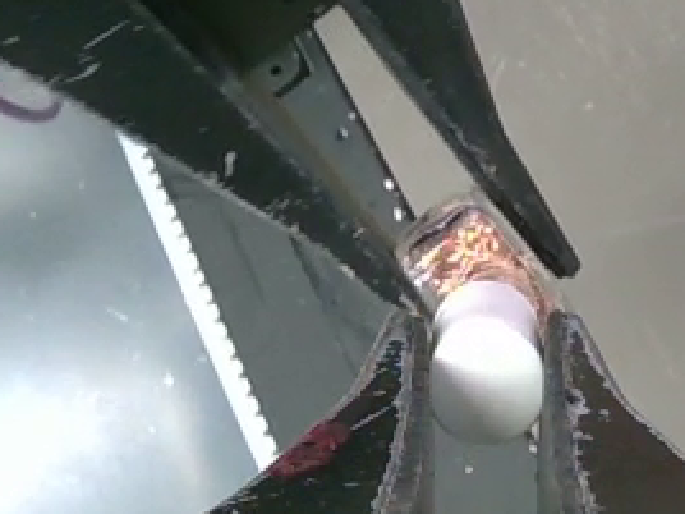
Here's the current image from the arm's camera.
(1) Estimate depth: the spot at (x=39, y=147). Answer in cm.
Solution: 62.3 cm.
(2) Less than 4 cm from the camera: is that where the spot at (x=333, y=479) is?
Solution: Nope.
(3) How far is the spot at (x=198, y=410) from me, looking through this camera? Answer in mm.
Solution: 538 mm.
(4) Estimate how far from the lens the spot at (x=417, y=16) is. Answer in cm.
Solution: 16.5 cm.
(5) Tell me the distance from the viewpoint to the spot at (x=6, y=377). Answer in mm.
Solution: 602 mm.
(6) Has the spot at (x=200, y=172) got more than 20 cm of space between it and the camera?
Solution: Nope.
